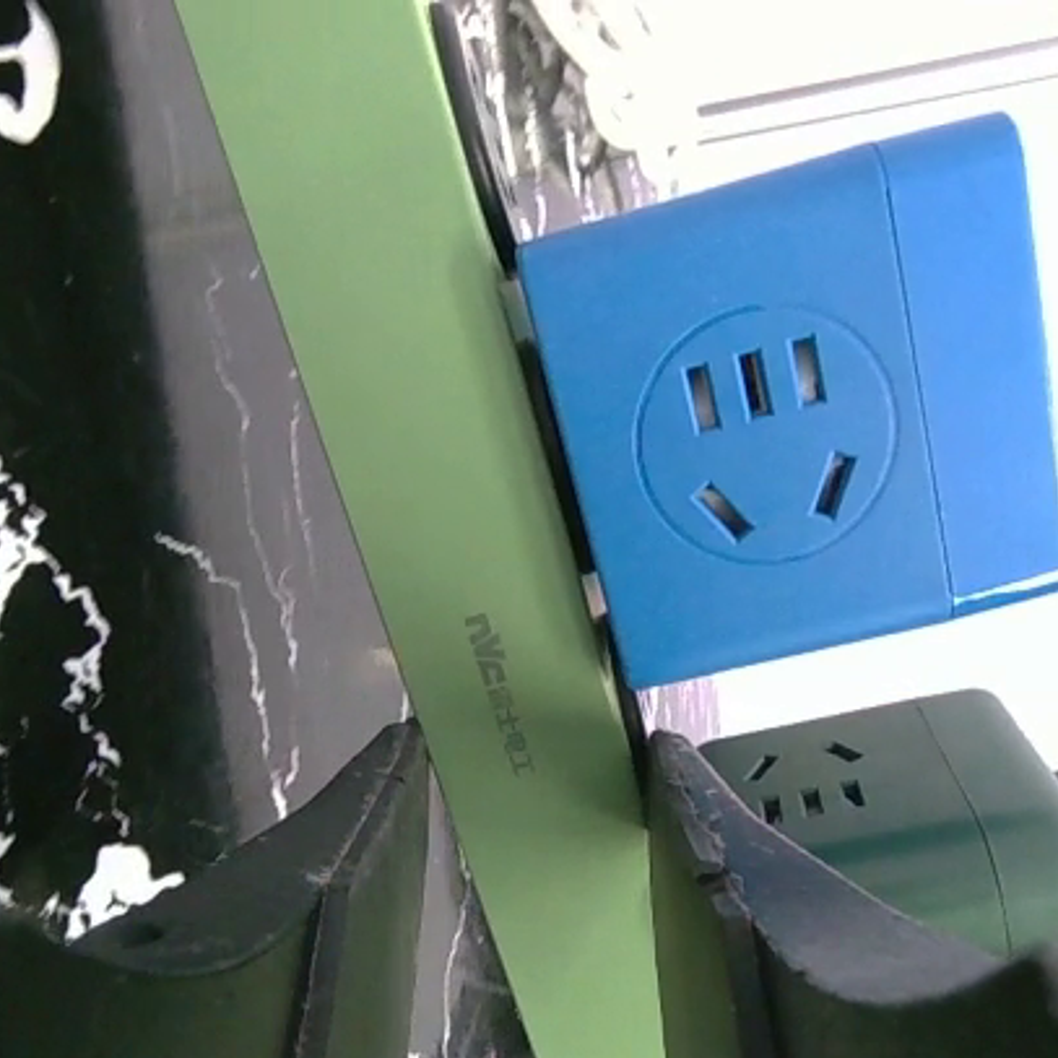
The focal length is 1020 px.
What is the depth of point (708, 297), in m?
0.117
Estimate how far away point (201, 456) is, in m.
0.161
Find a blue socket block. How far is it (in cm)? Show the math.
Pixel: (794, 357)
Edges: (571, 468), (1042, 347)
Size in pixels = √((1042 − 571)² + (468 − 347)²) = 486 px
Real size ≈ 5.7 cm
Depth = focal length × real size / size in pixels = 1020 × 5.7 / 486 = 12.0 cm
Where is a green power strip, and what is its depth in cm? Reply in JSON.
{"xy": [326, 92], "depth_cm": 11.5}
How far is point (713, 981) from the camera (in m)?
0.091
